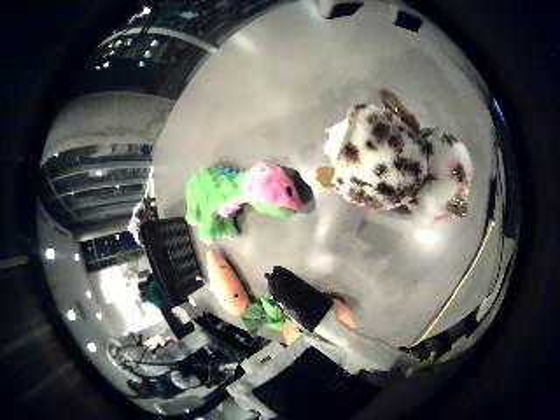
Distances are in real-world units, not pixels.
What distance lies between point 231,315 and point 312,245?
400 millimetres

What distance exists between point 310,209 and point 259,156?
119 mm

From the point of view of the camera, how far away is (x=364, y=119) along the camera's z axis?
2.74 inches

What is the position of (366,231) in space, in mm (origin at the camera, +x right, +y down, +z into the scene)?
(109, 31, 143)

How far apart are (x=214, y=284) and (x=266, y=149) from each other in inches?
11.18

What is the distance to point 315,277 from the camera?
0.598 feet

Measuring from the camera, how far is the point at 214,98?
0.261 m

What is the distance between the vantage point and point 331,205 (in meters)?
0.162

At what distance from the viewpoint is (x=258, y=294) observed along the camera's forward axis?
254 mm

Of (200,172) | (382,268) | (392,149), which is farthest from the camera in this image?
(200,172)

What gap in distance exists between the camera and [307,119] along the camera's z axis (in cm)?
16.3

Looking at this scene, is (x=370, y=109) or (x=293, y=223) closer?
(x=370, y=109)

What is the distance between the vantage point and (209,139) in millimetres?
279

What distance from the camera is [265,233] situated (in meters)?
0.222

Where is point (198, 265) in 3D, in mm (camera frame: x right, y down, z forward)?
(-278, 204, 390)

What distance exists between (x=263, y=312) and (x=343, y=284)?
0.643 feet

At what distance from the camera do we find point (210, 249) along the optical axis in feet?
1.066

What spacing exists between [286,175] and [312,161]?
4.5cm

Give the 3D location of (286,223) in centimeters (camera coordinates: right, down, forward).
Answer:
(1.2, 2.5, 19.9)

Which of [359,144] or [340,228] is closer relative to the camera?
[359,144]

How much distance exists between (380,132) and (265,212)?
0.453 feet

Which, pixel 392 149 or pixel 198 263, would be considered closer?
pixel 392 149

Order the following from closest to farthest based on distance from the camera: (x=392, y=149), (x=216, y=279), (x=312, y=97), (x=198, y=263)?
(x=392, y=149)
(x=312, y=97)
(x=216, y=279)
(x=198, y=263)
